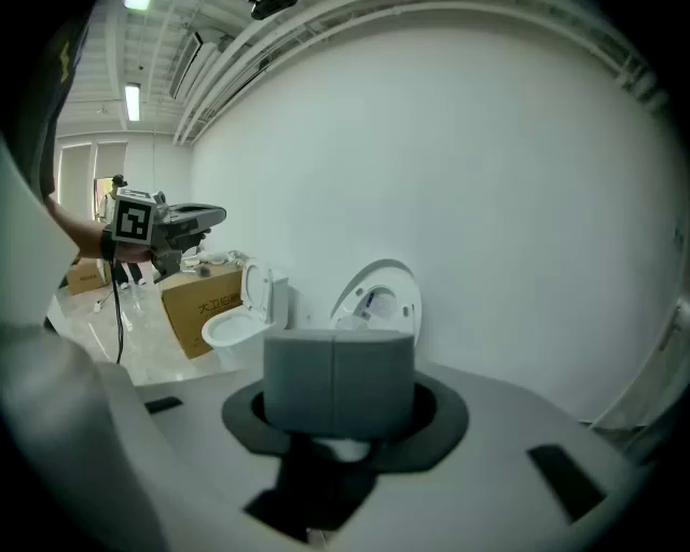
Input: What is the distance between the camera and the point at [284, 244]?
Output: approx. 44.2 inches
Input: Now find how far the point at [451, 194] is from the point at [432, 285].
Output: approx. 15.8 inches
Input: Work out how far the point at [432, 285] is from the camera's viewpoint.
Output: approx. 27.0 inches
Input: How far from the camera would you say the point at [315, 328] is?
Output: approx. 45.3 inches
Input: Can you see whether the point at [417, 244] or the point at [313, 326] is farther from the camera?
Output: the point at [313, 326]
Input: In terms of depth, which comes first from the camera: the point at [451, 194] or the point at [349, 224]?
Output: the point at [451, 194]
